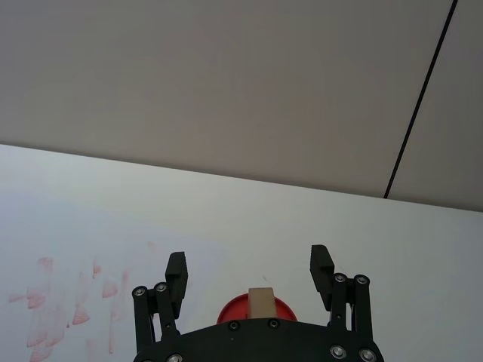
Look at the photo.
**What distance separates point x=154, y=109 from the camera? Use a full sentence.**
Relative to the camera, point x=154, y=109 sits at a depth of 41.5 centimeters.

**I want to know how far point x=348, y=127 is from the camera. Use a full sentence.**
Measured from the camera, point x=348, y=127 is 38.2 centimeters away.

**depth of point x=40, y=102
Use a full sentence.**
In this image, the depth of point x=40, y=102 is roughly 44.2 centimeters.

